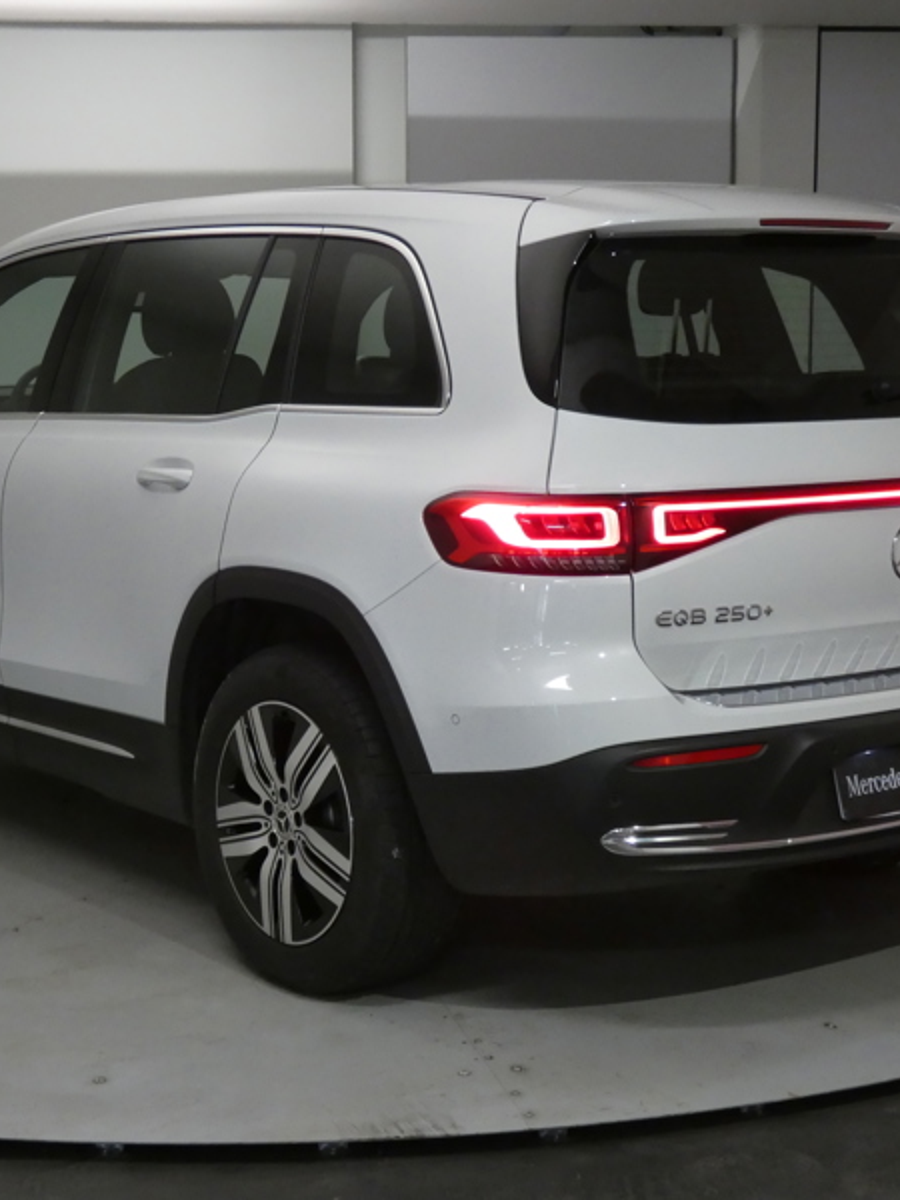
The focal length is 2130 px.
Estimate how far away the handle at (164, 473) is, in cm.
458.4
